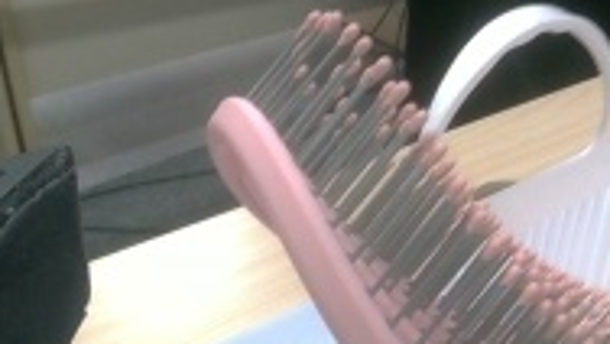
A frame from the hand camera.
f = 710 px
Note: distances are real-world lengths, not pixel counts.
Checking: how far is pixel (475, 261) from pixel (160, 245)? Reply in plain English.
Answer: My estimate is 0.29 metres.
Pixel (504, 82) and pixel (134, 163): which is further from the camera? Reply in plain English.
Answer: It would be pixel (134, 163).
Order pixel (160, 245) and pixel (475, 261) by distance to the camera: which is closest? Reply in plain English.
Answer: That's pixel (475, 261).
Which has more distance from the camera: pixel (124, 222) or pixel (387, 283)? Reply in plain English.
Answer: Pixel (124, 222) is the more distant one.
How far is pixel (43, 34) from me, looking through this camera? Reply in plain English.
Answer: Close to 1.33 metres.
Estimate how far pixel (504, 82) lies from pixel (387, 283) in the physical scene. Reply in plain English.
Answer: I get 1.33 metres.
